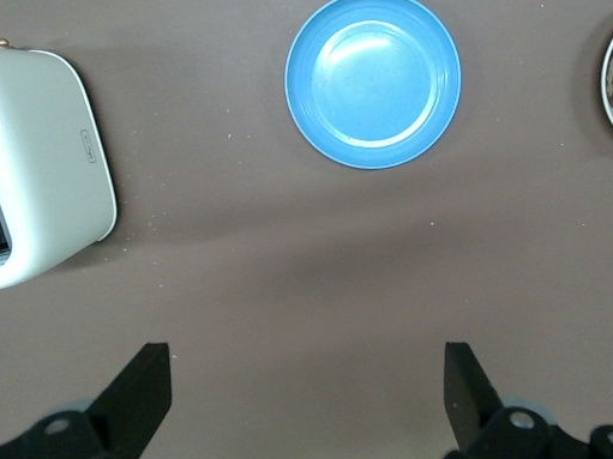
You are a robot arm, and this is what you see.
From the camera's view, to which side is the gripper displaced from the toaster, left or right?
Right.
If this photo were flipped left-to-right, on which side would the toaster appear, right or left?
Right.
